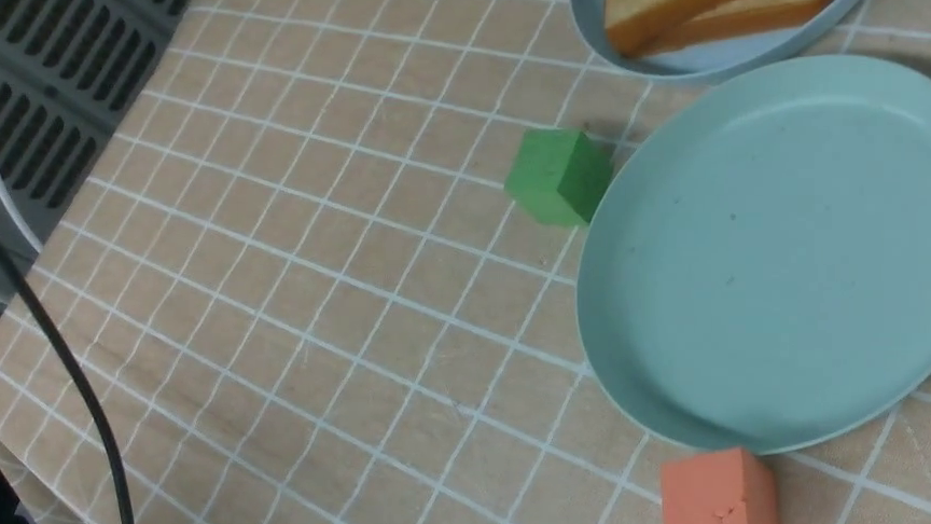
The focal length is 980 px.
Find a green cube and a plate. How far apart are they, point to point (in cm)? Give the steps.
Green cube: at (564, 169), depth ≈ 47.0 cm
Plate: at (793, 239), depth ≈ 42.8 cm
Gap across the image ≈ 11.0 cm
Depth gap = 47.0 − 42.8 = 4.2 cm
Straight-line distance = √(gap across the image² + depth gap²) = √(11.0² + 4.2²) = 11.8 cm
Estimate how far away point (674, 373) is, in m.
0.433
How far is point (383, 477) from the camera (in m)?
0.498
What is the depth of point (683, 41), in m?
0.491
